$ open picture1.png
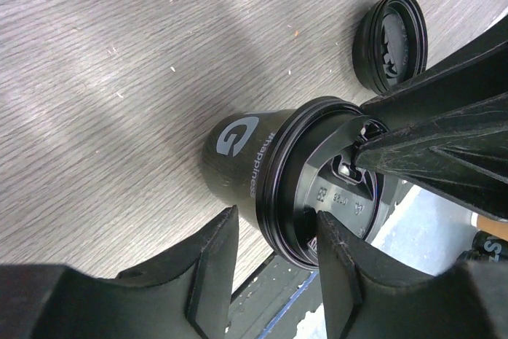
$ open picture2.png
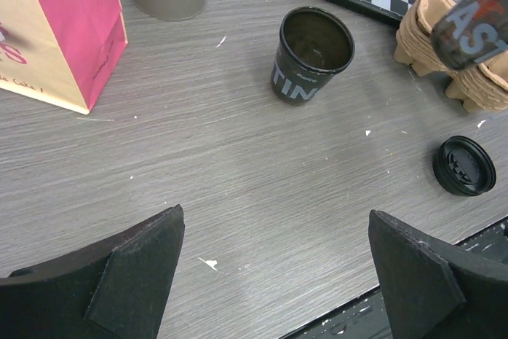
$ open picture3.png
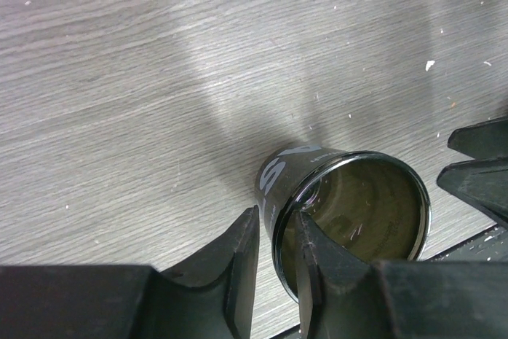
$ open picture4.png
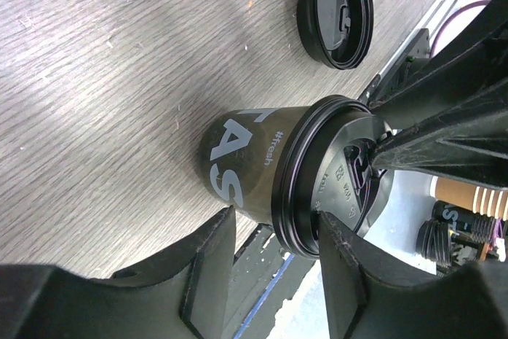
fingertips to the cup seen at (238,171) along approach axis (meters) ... 0.030
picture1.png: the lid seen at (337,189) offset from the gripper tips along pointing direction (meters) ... 0.012
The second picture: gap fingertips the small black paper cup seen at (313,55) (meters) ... 0.317
